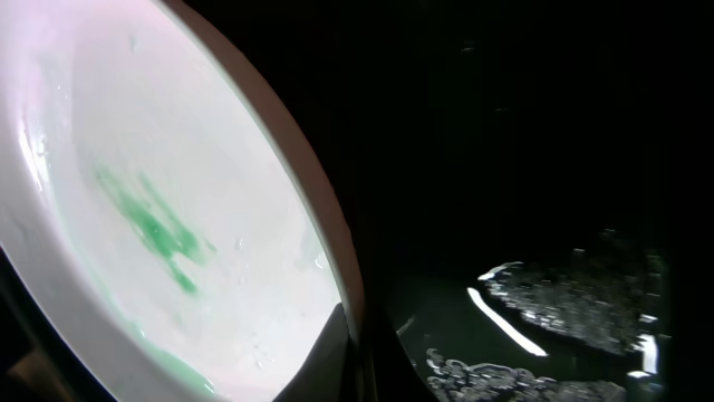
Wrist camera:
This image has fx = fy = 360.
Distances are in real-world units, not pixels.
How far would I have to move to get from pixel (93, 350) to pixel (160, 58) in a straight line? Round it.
approx. 14 centimeters
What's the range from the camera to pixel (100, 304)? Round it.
approx. 17 centimeters
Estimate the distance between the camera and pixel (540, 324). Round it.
approx. 9 centimeters
